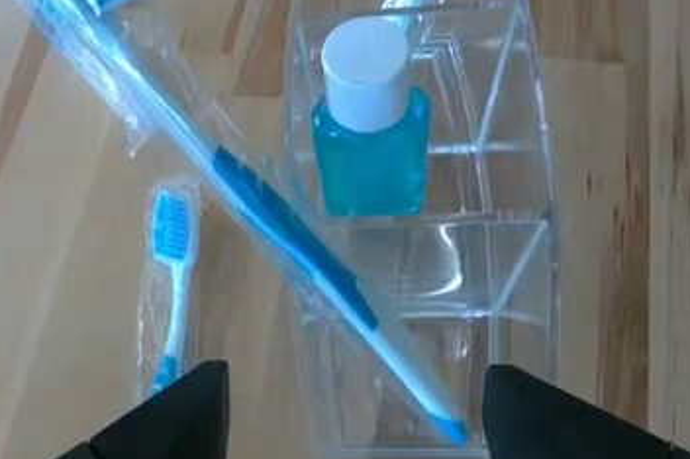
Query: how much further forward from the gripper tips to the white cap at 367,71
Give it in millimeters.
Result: 70 mm
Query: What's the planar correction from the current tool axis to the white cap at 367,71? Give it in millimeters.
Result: 7 mm right; 53 mm up
